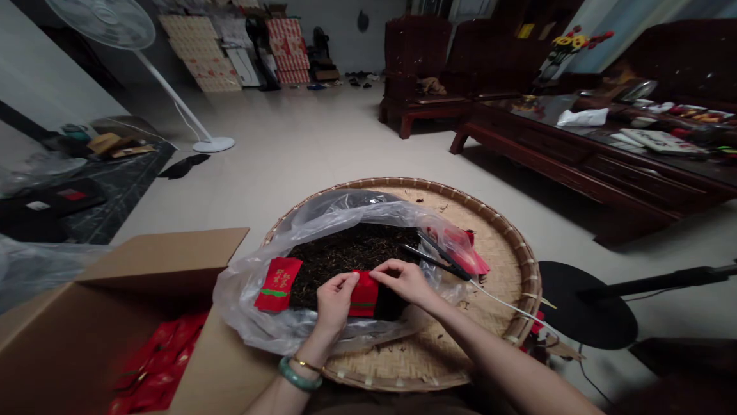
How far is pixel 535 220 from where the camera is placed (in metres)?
1.199

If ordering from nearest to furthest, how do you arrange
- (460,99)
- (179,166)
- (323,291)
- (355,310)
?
(323,291) < (355,310) < (179,166) < (460,99)

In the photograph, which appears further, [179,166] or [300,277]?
[179,166]

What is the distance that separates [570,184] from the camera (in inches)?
42.91

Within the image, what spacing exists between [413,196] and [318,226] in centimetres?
42.6

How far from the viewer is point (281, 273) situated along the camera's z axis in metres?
0.425

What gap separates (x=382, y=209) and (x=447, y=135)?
76.90 inches

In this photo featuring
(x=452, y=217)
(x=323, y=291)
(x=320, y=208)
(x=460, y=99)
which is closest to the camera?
(x=323, y=291)

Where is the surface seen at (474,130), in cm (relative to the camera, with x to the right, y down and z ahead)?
(80.4, -78.1, 147.4)

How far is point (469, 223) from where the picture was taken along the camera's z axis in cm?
63.7

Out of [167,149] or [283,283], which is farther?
[167,149]

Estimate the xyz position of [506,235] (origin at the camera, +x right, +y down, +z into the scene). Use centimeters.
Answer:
(38.9, 10.1, 56.6)

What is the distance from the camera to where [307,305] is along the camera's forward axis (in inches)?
15.81

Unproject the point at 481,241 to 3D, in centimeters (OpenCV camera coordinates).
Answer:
(33.0, 13.1, 59.1)

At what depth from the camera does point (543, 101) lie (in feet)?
7.525

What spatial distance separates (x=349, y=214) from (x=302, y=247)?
15.5 centimetres

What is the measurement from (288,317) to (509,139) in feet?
5.187

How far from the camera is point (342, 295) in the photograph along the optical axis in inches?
13.43

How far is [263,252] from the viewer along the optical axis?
446 millimetres

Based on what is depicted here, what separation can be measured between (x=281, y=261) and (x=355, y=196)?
267 mm

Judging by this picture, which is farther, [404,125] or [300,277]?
[404,125]

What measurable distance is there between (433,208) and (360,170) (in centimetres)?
104.0

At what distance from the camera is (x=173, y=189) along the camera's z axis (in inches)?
51.64
